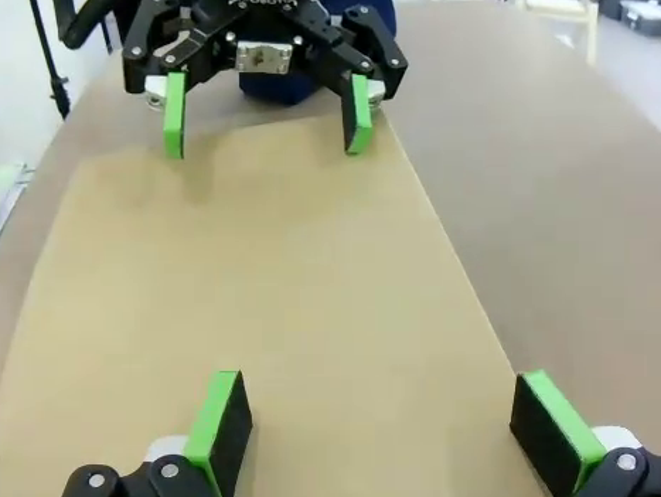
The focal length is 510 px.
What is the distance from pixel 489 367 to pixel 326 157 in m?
0.140

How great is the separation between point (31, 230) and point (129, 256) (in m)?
0.243

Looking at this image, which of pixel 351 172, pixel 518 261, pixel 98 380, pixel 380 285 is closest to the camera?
pixel 98 380

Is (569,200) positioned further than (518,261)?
Yes

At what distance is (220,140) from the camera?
0.922 feet

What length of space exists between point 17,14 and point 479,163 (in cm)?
84.9

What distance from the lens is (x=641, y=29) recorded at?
8.791ft

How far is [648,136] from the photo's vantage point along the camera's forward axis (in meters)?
0.394

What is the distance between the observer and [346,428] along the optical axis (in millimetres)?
150

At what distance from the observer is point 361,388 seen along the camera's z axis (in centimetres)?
16.0

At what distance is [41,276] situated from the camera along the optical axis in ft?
0.623

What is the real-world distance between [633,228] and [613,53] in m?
2.781

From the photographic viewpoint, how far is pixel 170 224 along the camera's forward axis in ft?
0.747

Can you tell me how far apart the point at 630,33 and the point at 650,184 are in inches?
125.85

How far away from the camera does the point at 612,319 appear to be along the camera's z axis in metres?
0.263

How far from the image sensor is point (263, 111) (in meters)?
0.473

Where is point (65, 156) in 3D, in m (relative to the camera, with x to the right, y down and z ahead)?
(-0.266, -0.088, 0.461)

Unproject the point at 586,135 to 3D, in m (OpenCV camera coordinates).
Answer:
(0.223, -0.098, 0.401)

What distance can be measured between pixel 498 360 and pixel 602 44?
3095 mm

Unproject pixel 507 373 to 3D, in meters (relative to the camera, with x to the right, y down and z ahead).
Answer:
(0.057, 0.041, 0.156)

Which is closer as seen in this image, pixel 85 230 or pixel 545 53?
pixel 85 230

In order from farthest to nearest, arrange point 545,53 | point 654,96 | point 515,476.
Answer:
point 654,96, point 545,53, point 515,476

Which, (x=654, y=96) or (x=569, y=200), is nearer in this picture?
(x=569, y=200)
